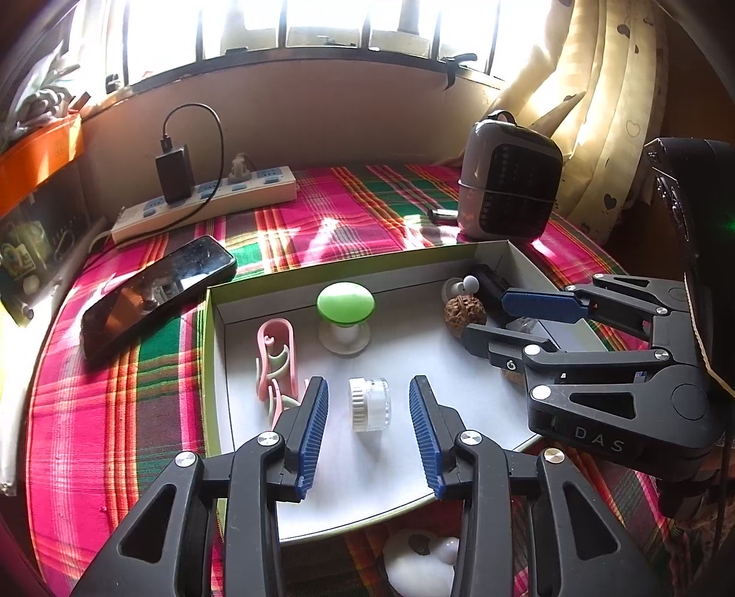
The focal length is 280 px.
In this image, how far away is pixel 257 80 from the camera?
1.012 ft

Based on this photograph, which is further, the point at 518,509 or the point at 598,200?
the point at 598,200

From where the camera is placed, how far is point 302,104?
36.2 cm

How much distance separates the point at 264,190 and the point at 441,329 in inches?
10.22

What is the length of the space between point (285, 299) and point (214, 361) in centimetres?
6.5

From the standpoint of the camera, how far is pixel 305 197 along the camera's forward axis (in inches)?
13.19

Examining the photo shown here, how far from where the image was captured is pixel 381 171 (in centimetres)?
42.6

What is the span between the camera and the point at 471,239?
11.29 inches

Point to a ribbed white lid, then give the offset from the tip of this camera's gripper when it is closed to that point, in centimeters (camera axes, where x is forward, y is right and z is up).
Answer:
(370,404), offset (-0.5, 0.2, -0.8)

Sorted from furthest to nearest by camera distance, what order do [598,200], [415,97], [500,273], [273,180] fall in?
[598,200] → [415,97] → [273,180] → [500,273]

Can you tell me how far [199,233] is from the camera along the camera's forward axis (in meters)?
0.27

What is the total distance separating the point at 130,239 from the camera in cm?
25.0

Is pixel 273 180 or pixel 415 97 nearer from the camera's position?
pixel 273 180

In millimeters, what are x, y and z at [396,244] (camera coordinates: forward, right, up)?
(267, 28, 66)

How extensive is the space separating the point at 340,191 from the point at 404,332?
24.7 centimetres

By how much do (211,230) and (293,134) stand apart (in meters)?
0.24

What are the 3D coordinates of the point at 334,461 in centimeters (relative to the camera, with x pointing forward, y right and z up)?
(12.8, -1.7, -7.5)

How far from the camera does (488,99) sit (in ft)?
1.40
